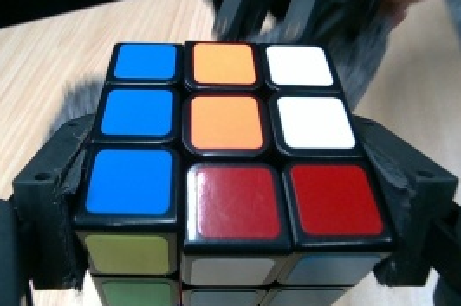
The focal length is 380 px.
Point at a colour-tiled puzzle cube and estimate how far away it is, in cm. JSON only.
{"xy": [234, 222], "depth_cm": 7.6}
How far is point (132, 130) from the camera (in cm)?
8.8
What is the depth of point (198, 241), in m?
0.073
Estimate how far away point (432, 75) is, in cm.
26.5
